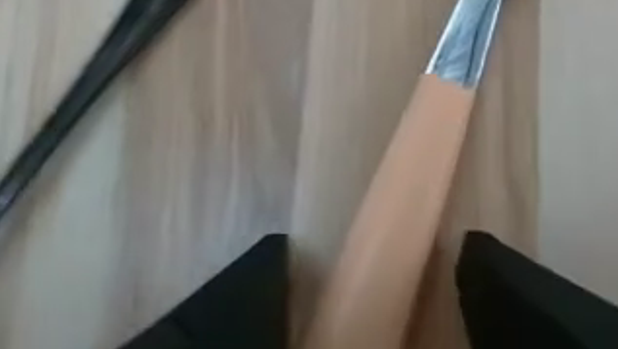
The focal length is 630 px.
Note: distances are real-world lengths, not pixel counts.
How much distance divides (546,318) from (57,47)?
0.301 ft

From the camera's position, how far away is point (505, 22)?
10.8 cm

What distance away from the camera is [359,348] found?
0.10m

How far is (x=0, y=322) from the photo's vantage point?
0.10 metres

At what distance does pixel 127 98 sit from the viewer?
0.11 m

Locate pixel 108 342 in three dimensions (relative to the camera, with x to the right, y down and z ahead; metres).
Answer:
(-0.033, 0.027, 0.104)

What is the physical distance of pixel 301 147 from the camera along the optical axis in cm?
10.5

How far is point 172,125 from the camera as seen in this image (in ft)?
0.35

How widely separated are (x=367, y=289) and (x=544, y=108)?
4.3 centimetres

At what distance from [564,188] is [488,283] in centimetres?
2.3

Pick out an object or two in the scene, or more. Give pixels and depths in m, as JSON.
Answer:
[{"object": "black fork", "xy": [96, 90], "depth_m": 0.109}, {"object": "orange-handled fork", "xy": [400, 188], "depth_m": 0.100}]

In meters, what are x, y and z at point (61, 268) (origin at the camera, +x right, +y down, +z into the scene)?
(-0.041, 0.015, 0.105)

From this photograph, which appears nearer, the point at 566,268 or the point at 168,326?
the point at 168,326

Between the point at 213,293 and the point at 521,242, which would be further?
the point at 521,242

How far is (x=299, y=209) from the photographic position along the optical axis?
0.10 meters

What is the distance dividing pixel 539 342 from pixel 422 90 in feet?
0.14

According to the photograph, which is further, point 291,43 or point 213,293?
point 291,43

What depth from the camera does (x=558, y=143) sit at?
0.340ft
